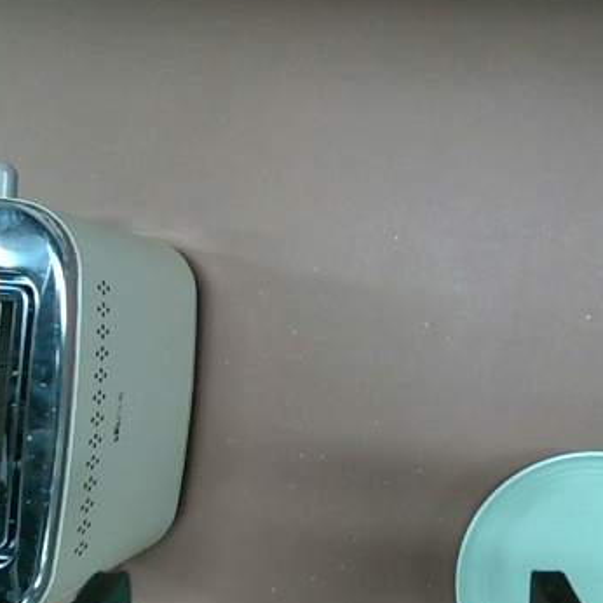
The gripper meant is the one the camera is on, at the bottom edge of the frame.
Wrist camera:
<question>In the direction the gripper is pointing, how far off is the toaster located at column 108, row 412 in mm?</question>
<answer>About 254 millimeters</answer>
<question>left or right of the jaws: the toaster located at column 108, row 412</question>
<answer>Left</answer>
